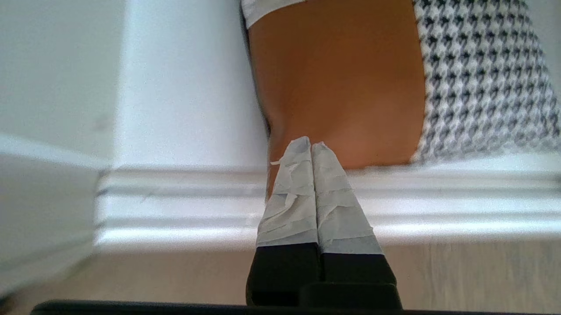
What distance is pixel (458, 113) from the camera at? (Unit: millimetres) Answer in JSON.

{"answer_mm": 361}

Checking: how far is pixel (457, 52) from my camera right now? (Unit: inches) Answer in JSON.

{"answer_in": 14.0}

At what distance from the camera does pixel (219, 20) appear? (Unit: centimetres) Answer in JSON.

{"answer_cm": 43.6}

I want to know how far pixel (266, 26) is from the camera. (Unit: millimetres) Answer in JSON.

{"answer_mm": 370}

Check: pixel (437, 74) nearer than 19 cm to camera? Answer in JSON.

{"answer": false}

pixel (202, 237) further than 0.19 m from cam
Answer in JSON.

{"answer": true}

